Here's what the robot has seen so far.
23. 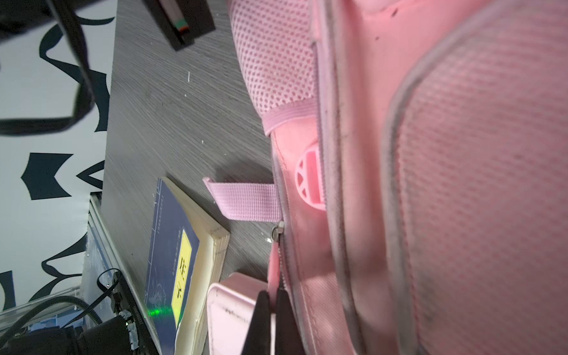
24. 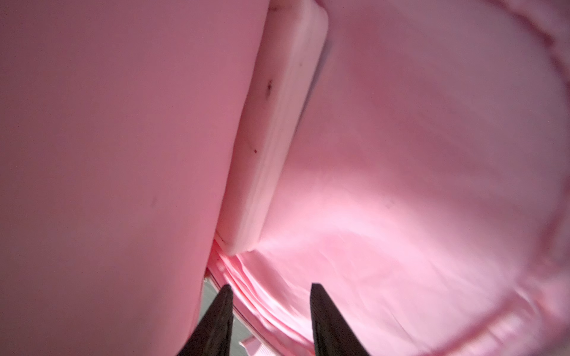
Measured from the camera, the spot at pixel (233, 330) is twenty-three centimetres away.
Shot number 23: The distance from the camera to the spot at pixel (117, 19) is thirty-three centimetres.
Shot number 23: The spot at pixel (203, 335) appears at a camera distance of twenty-two centimetres.
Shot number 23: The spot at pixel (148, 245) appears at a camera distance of thirty centimetres.
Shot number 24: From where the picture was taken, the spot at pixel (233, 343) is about twenty-two centimetres away.
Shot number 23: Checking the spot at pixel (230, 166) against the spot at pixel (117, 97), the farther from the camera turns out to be the spot at pixel (117, 97).
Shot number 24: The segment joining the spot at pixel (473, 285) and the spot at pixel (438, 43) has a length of eleven centimetres.
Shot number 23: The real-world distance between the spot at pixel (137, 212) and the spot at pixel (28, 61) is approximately thirty centimetres.
